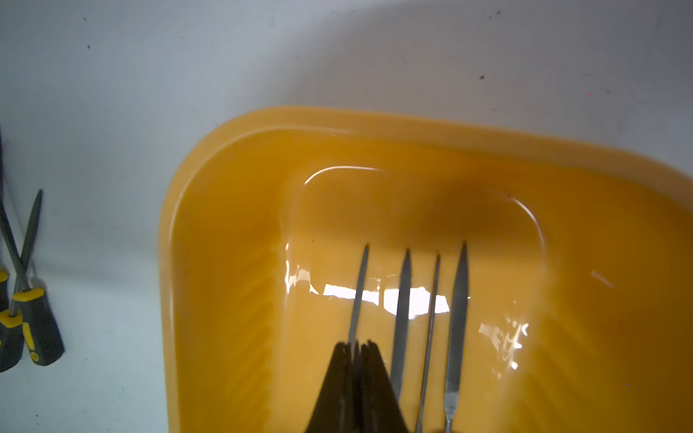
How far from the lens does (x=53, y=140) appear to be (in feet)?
0.560

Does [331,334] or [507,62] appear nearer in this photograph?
[507,62]

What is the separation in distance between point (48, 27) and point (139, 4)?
0.218 ft

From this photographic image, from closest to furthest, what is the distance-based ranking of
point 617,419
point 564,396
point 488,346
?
point 617,419 → point 564,396 → point 488,346

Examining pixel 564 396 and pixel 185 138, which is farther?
pixel 185 138

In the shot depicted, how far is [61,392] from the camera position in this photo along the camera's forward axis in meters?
0.237

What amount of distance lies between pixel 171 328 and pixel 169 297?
0.037 feet

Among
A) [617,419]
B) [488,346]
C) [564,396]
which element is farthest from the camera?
[488,346]

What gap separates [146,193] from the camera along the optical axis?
165mm

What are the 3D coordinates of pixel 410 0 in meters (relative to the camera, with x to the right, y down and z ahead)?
(0.028, -0.089, 0.111)

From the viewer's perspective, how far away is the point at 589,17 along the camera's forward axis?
10.0 cm

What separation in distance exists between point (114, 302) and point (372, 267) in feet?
0.647

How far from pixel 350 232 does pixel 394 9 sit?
0.100 m

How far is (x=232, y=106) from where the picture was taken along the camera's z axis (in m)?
0.140

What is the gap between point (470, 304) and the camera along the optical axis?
0.445 ft

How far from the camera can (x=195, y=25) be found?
0.134 meters

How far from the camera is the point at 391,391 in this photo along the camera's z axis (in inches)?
2.80

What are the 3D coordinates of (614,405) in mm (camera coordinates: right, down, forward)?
(99, 65, 95)

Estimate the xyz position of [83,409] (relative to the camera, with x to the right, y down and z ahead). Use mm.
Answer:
(-234, 160, 235)

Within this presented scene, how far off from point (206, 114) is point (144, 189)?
2.58 inches

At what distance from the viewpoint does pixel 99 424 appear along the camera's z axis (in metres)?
0.236

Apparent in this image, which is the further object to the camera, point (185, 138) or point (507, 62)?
point (185, 138)

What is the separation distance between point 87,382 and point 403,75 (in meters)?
0.331
